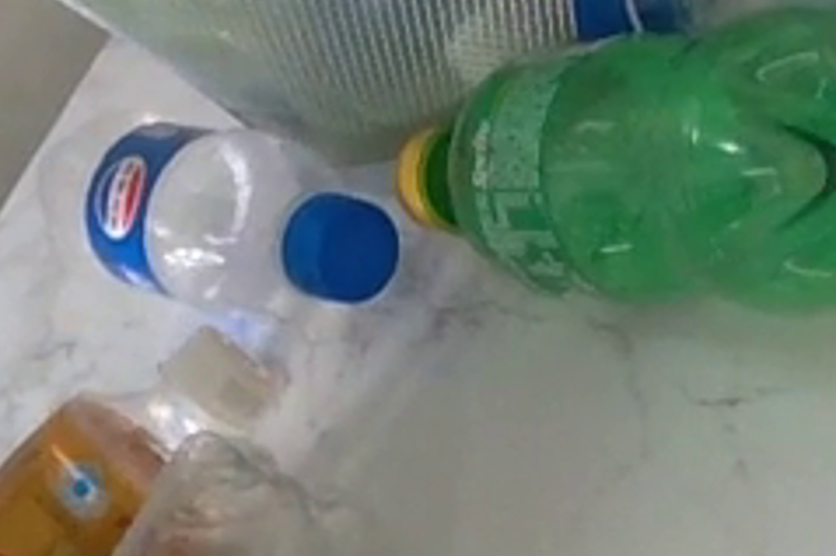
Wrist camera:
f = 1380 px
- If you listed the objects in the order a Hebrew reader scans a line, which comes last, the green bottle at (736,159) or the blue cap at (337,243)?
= the blue cap
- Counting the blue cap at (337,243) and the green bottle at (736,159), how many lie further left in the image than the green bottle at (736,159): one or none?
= one
